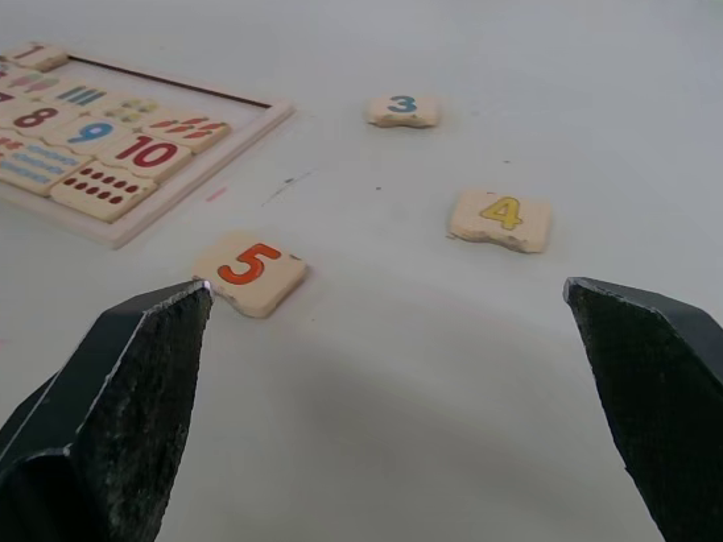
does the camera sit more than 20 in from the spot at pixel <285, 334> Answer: no
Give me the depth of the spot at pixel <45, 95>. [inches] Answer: The depth is 10.5 in.
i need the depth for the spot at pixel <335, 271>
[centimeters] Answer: Somewhere near 18.2 cm.
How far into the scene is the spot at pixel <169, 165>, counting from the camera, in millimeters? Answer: The depth is 220 mm.
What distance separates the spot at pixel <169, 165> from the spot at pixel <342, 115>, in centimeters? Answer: I get 9.3 cm.
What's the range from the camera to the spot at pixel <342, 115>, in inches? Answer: Roughly 10.5 in.
